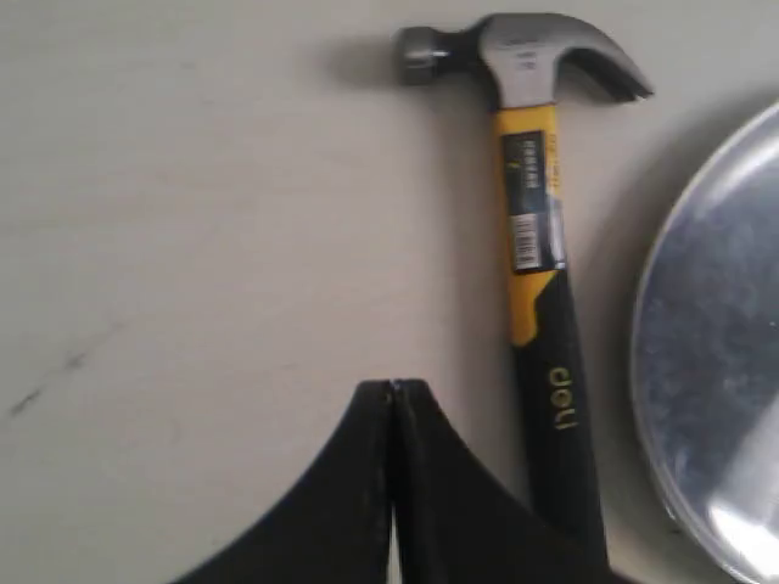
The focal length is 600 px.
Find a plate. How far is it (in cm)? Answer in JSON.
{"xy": [718, 366], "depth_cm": 29.4}
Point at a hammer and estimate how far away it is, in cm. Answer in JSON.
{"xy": [542, 243], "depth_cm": 25.5}
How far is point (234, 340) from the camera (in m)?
0.269
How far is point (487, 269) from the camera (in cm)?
28.2
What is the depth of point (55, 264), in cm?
25.9
